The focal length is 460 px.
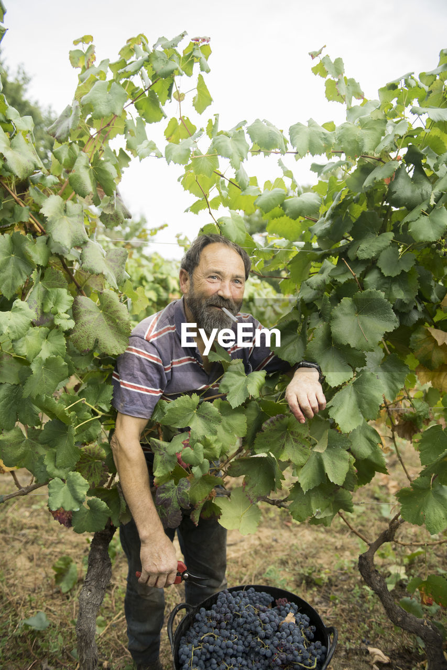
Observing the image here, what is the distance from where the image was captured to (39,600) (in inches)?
110

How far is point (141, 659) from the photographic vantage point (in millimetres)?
2195

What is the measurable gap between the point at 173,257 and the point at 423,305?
4400 millimetres

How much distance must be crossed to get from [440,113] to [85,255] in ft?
4.04

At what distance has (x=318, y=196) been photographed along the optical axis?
180 centimetres

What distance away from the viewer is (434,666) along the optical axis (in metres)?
1.97

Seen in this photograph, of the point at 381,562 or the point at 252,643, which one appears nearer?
the point at 252,643

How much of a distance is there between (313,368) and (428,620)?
128cm

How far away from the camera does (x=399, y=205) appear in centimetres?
159

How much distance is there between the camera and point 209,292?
1902 millimetres

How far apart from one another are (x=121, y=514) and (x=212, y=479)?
0.45 meters

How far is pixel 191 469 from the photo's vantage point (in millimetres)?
1706

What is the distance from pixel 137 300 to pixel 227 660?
144cm

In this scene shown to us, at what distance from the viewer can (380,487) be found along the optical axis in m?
4.34

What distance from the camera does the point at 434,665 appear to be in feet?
6.45

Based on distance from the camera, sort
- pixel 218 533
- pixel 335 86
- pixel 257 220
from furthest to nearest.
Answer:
pixel 257 220 > pixel 218 533 > pixel 335 86

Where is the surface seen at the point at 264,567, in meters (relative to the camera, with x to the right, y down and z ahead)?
(0.28, 1.59, 3.17)

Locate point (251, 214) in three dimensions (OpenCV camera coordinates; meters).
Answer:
(0.12, -0.53, 2.06)

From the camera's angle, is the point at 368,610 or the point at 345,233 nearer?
the point at 345,233

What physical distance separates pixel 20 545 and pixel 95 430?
2337 millimetres

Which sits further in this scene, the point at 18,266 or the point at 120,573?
the point at 120,573

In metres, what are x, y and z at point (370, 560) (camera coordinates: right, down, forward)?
(0.64, 0.97, 2.01)

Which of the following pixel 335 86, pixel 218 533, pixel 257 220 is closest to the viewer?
pixel 335 86
